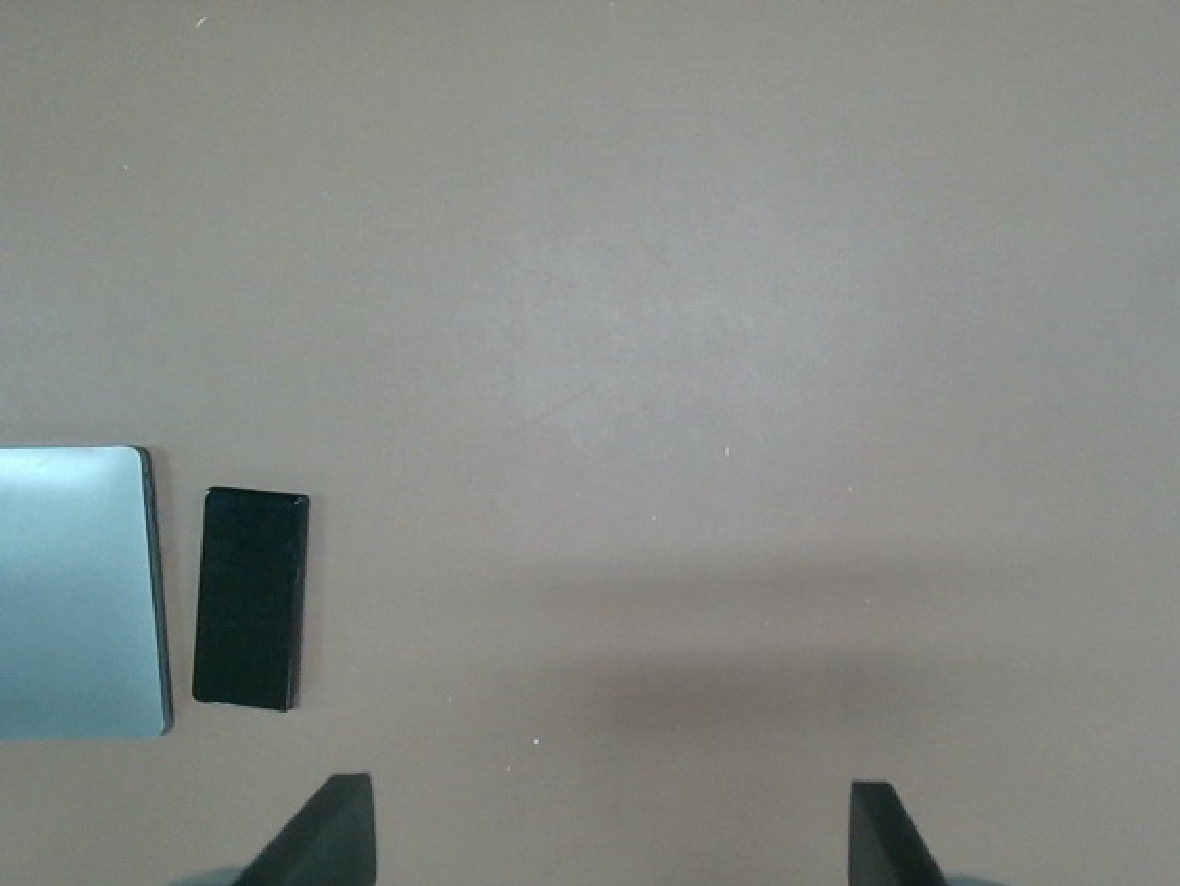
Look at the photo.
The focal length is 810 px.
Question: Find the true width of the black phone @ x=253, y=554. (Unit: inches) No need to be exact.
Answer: 3 in.

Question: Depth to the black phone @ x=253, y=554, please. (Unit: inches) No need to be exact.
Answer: 22 in.

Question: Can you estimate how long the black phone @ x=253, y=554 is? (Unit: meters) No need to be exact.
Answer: 0.15 m.

